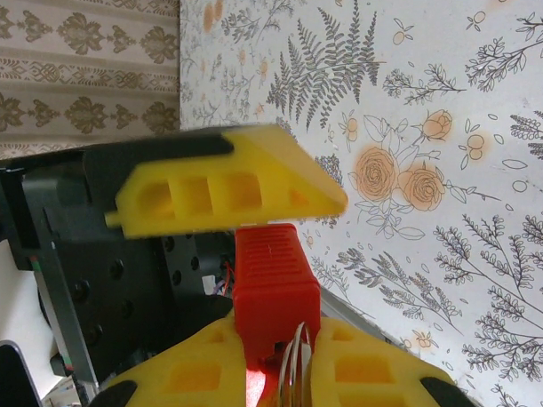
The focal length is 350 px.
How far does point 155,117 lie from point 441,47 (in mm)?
625

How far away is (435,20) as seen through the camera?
200mm

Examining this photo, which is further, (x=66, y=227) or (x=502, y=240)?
(x=502, y=240)

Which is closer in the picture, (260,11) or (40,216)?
(40,216)

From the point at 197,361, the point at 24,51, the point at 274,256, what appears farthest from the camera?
the point at 24,51

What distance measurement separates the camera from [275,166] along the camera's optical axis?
0.09 m

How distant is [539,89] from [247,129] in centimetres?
15.0

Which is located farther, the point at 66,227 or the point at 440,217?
the point at 440,217

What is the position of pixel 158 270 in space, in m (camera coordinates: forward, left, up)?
(0.141, 0.046, -0.027)

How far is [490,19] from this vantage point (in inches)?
6.87

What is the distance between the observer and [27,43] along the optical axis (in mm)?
585

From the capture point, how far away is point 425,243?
21.8 centimetres

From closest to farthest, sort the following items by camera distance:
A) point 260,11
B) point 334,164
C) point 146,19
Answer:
1. point 334,164
2. point 260,11
3. point 146,19

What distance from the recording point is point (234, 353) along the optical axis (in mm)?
73

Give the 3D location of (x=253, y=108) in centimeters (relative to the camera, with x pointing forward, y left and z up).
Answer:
(40.3, 2.1, 11.0)

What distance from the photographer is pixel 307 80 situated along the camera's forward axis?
0.31 m

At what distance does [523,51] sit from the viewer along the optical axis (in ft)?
0.54

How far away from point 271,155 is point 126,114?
685 millimetres

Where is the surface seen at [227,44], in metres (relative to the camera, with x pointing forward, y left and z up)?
(0.451, 0.056, 0.206)

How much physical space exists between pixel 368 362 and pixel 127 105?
28.46 inches

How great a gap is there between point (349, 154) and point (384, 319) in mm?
127

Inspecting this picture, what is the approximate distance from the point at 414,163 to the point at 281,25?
20.7 centimetres

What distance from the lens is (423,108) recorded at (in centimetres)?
21.2
